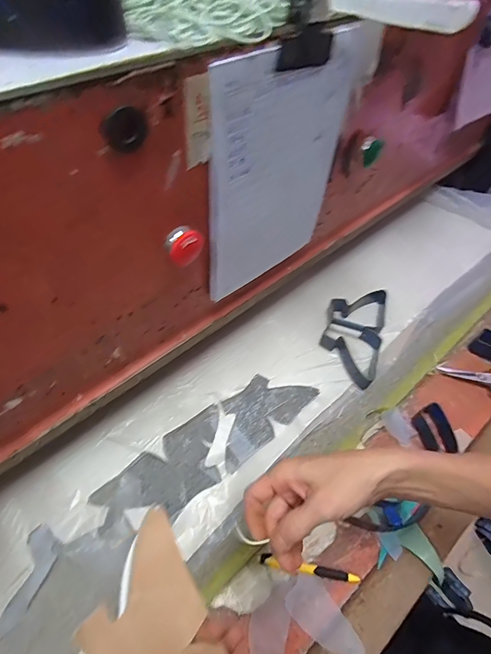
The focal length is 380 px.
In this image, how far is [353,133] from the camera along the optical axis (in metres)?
0.482

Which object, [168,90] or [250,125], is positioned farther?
[250,125]

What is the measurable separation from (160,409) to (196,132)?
0.378m

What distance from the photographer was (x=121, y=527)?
1.485 feet

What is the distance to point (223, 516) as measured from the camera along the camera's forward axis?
474 mm

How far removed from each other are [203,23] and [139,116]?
0.110 metres

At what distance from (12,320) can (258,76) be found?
288 mm

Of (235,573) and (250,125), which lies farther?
(235,573)

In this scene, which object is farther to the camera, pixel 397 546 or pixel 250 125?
pixel 397 546

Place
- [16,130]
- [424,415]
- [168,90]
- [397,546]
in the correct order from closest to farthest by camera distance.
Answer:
[16,130], [168,90], [397,546], [424,415]

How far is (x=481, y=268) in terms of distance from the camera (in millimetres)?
859

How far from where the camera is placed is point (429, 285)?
2.945 ft

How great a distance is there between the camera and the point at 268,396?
58.4 cm

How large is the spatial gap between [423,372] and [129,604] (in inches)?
21.17

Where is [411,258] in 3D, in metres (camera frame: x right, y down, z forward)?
(0.404, -0.166, 0.915)

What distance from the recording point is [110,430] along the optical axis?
1.724ft

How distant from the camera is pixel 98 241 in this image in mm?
324

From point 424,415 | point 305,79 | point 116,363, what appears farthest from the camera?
point 424,415

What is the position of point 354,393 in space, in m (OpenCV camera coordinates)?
(0.171, 0.105, 0.590)

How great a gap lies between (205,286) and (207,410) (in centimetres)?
19.4

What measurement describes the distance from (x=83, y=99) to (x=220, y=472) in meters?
0.440

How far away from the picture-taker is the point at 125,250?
356mm

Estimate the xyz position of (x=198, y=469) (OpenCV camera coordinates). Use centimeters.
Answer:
(-6.4, 19.5, 51.3)
